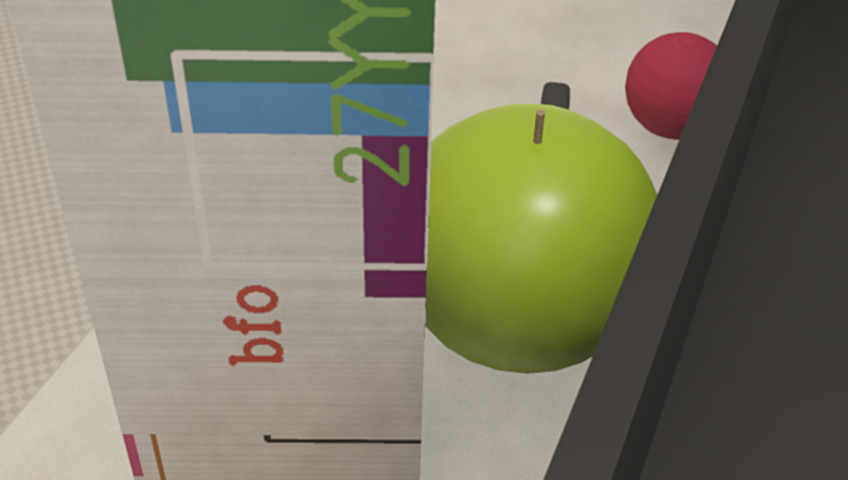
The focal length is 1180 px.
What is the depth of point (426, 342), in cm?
37.4
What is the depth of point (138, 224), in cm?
21.6
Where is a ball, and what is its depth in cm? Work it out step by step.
Pixel: (667, 81)
Opposite edges: (644, 127), (682, 32)
Span in pixels = sqrt((682 - 644)**2 + (127 - 32)**2) = 102 px
Actual span ~ 3.6 cm
Distance = focal length * actual span / span in pixels = 1180 * 3.6 / 102 = 41.6 cm
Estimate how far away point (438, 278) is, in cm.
32.6
